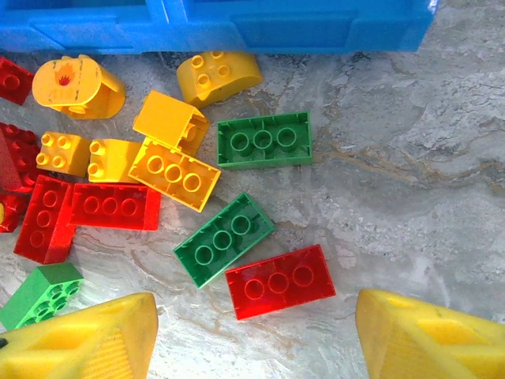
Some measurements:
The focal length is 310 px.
Which horizontal direction in the frame should the gripper slide to get away from the red brick at x=280, y=283?
left
Is the gripper's fingertip position short of the red brick at x=280, y=283 after moving 0.1m forward?
no
gripper needs to line up with the green brick at x=223, y=239 — move left or right?
left
